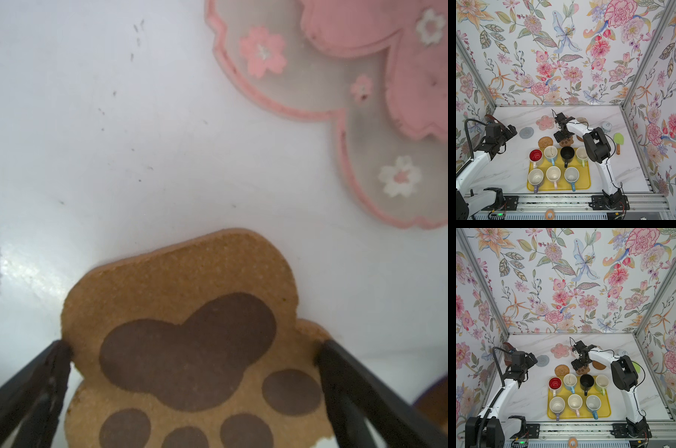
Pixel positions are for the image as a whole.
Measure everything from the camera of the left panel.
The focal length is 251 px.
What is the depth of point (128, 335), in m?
0.09
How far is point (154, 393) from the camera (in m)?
0.10
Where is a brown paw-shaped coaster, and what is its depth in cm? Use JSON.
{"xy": [183, 279], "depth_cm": 9.0}
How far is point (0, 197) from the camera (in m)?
0.09
